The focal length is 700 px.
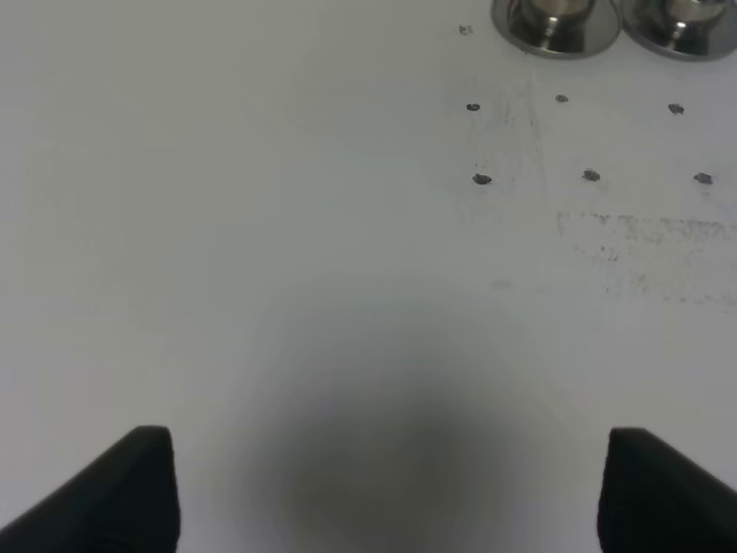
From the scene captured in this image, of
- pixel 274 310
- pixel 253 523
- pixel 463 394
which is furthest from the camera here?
pixel 274 310

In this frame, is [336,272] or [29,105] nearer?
[336,272]

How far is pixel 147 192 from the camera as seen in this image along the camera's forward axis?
419 millimetres

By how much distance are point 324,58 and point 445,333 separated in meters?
0.236

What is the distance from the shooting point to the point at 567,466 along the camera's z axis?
1.069ft

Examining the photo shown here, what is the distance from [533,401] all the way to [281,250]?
15.9 cm

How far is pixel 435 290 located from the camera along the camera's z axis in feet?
1.253

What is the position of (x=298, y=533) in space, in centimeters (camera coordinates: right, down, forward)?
(-3.0, 11.3, 30.6)

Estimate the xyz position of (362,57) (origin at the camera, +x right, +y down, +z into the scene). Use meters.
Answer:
(-0.004, -0.153, 0.499)

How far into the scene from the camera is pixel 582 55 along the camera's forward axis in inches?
19.54

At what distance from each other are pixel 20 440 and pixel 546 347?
0.849 ft

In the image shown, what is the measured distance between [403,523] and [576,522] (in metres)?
0.076

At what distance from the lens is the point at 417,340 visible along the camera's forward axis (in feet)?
1.192

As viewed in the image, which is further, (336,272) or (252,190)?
(252,190)

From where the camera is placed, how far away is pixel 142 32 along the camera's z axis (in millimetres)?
509

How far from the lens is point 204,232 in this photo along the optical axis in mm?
403

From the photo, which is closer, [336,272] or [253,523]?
[253,523]

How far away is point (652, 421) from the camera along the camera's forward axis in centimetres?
34.0

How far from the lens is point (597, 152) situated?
1.465 ft

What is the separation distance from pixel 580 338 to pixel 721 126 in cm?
20.2

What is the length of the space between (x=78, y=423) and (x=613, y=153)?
0.345m

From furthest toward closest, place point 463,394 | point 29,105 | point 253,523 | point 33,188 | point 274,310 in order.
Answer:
point 29,105
point 33,188
point 274,310
point 463,394
point 253,523

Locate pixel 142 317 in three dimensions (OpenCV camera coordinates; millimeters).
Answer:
(-118, 24, 368)
